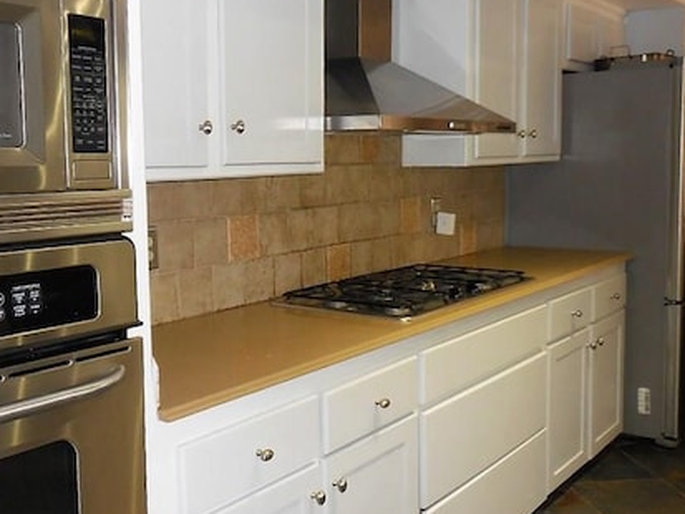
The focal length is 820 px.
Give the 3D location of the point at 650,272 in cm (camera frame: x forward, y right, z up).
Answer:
(397, 146, -7)

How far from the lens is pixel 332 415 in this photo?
2.04m

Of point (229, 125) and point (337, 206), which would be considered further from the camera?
point (337, 206)

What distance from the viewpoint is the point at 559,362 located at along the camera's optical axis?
131 inches

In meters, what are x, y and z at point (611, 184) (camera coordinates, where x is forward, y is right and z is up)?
(4.02, 1.29, 0.35)

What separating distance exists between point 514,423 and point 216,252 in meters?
1.23

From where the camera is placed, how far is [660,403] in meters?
4.01

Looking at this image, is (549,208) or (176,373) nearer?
(176,373)

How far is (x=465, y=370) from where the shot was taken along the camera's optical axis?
260 centimetres

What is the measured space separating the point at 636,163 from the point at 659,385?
1.06 m

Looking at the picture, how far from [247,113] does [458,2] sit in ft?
4.58

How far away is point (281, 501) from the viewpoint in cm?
189

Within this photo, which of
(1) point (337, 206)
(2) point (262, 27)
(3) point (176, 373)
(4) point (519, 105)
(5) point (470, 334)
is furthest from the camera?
(4) point (519, 105)

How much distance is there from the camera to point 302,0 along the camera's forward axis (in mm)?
2333

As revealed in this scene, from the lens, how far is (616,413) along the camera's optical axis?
3967mm

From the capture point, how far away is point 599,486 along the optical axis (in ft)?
11.7

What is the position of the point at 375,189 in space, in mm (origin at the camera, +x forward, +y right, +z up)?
(3319, 132, 271)

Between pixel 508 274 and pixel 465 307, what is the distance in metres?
0.69

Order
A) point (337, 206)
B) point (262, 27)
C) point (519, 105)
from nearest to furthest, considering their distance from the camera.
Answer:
point (262, 27) < point (337, 206) < point (519, 105)

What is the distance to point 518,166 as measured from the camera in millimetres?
4323

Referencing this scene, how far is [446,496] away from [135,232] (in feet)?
4.95

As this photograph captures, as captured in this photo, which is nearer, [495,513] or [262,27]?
[262,27]

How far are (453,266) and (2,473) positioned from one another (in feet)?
8.34
